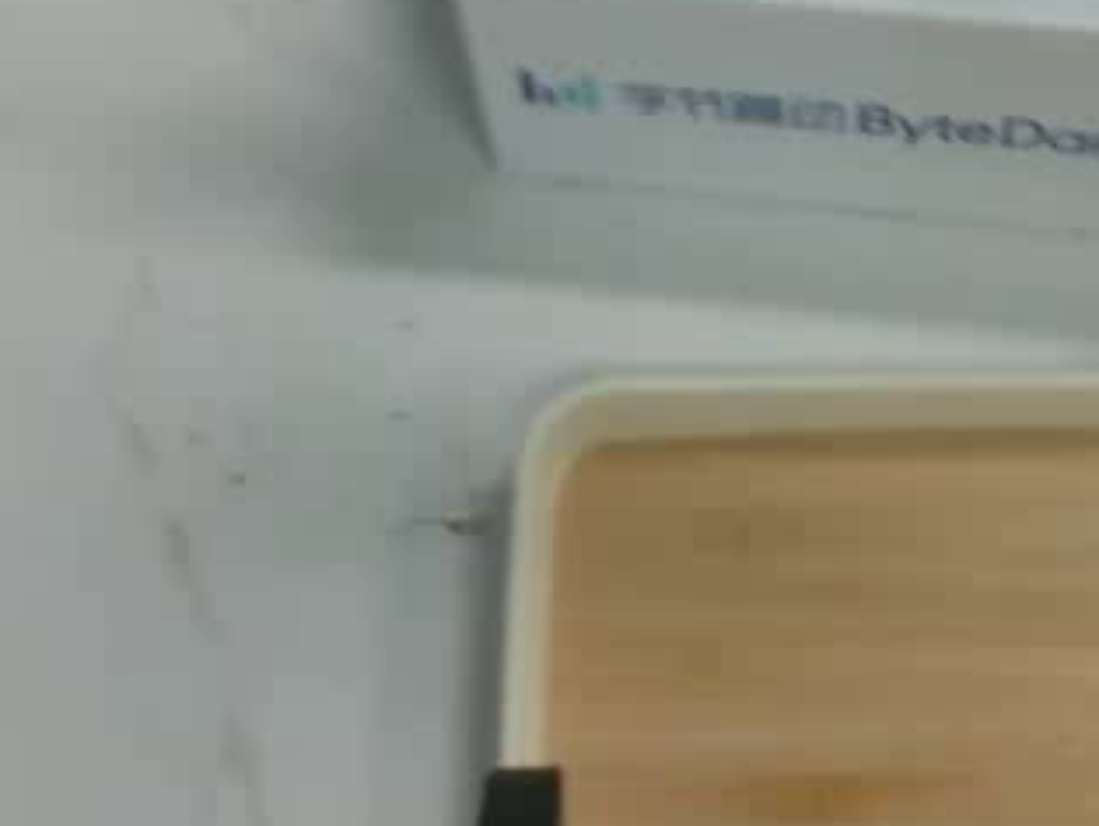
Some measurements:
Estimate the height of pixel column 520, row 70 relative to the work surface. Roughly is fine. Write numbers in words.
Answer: two inches
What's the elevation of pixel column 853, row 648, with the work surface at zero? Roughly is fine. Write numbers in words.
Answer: zero inches
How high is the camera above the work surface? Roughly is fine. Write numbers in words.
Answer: seventeen inches
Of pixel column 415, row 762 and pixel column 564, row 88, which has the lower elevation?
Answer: pixel column 415, row 762
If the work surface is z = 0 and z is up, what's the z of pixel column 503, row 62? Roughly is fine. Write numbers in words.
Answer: two inches
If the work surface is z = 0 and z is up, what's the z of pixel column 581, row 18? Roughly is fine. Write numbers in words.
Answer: three inches
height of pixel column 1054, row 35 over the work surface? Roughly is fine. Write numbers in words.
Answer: three inches
